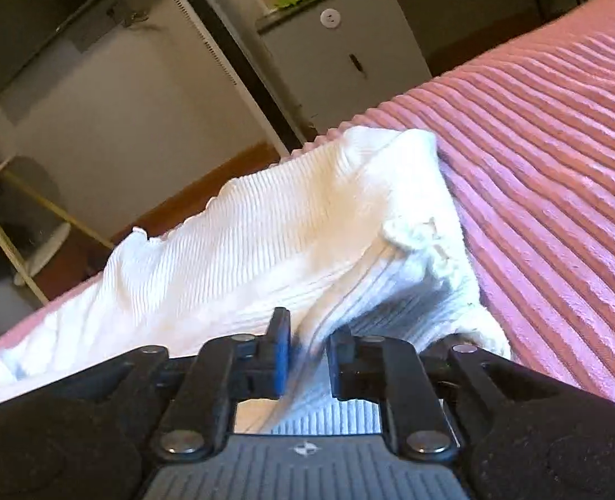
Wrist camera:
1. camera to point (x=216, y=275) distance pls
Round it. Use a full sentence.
Relative to the camera, point (x=216, y=275) sits at a depth of 28 cm.
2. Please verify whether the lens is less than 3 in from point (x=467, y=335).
No
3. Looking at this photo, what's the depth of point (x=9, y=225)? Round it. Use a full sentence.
From where the picture was taken, point (x=9, y=225) is about 161 cm away.
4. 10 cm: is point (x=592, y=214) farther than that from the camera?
Yes
